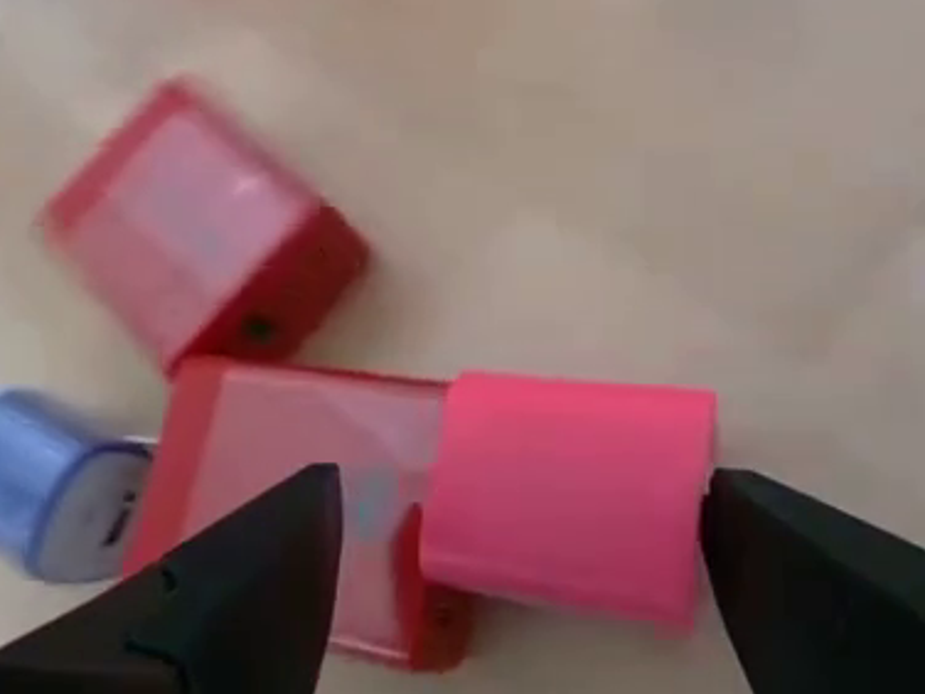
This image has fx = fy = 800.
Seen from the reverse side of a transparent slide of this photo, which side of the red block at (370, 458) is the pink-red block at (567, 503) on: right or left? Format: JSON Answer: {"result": "left"}
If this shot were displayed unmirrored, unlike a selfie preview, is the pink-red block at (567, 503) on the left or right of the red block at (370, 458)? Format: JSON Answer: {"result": "right"}
